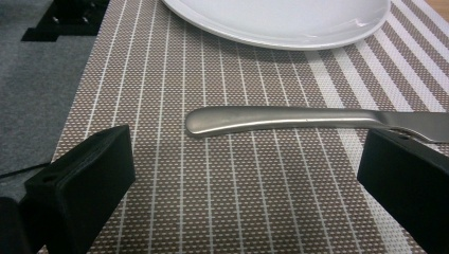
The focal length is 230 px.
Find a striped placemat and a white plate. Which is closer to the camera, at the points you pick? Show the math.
Striped placemat: at (256, 192), depth ≈ 11.0 cm
White plate: at (292, 24), depth ≈ 18.5 cm
Depths: 11.0 < 18.5
Closer to the camera: striped placemat
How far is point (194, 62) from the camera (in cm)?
15.8
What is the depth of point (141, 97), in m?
0.138
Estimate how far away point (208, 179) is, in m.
0.112
